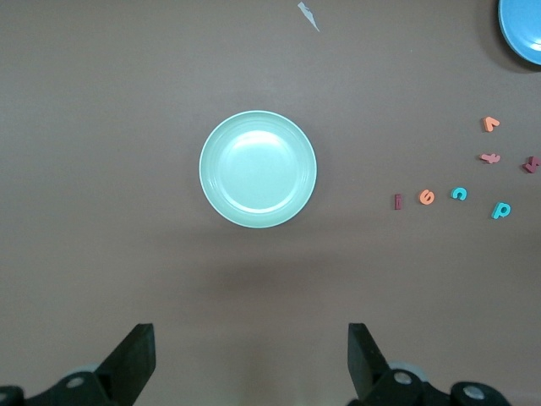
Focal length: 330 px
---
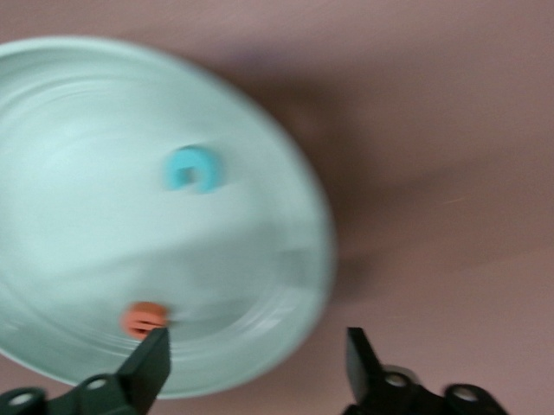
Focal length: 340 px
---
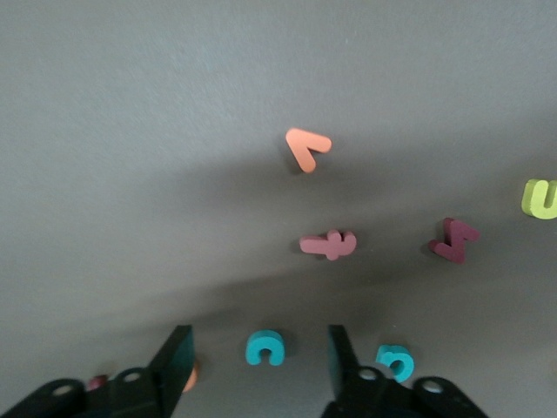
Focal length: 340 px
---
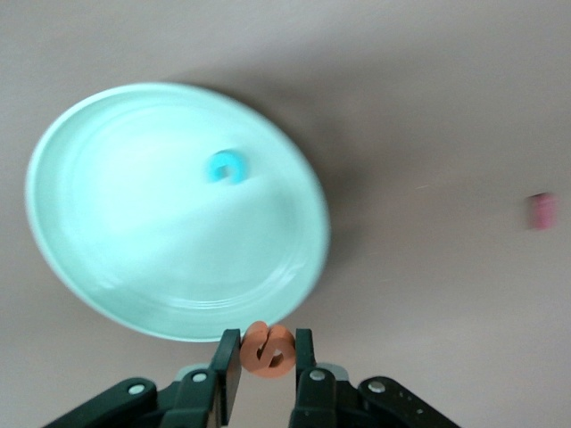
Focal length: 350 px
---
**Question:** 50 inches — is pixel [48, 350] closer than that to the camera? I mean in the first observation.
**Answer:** yes

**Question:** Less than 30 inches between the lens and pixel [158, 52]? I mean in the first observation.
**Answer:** yes

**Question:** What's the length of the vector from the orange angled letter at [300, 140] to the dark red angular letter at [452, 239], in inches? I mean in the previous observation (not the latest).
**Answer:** 4.4 inches

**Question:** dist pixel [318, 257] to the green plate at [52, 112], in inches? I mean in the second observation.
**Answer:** 5.4 inches

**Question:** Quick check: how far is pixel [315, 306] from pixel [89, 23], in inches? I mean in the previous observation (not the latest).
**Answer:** 8.1 inches

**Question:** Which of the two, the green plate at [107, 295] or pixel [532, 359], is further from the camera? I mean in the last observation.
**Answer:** pixel [532, 359]

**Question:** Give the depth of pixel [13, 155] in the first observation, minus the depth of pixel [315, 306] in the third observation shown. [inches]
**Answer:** 13.6 inches

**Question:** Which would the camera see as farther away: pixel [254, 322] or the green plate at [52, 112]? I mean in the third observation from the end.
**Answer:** pixel [254, 322]

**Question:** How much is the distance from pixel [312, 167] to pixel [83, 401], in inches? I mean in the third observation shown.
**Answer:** 5.7 inches

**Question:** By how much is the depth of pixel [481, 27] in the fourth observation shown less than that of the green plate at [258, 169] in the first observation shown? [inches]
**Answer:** 14.7 inches

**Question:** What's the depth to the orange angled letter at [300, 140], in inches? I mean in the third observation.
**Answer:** 7.4 inches

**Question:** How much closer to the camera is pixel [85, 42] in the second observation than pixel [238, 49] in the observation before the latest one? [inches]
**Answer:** 2.5 inches

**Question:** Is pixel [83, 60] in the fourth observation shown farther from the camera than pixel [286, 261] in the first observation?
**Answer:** no

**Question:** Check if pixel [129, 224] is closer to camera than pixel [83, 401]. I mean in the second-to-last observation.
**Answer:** no

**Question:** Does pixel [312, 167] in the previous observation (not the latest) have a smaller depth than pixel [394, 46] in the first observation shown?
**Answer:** yes

